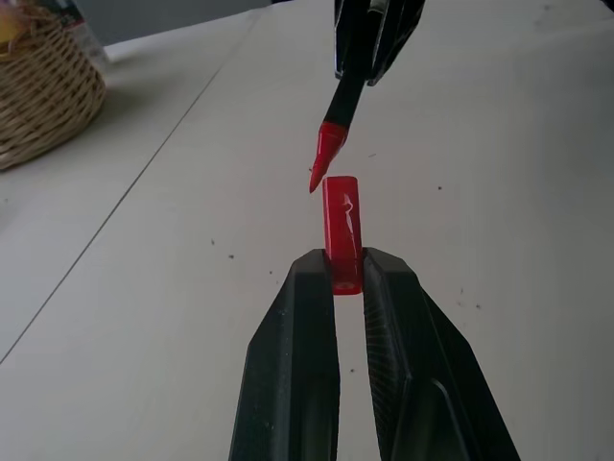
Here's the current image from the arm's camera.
At full length, the red cap at (340,189) measures close to 3.3 centimeters.
Along the camera's viewing axis, the red cap at (340,189) is 10.7 centimeters out.
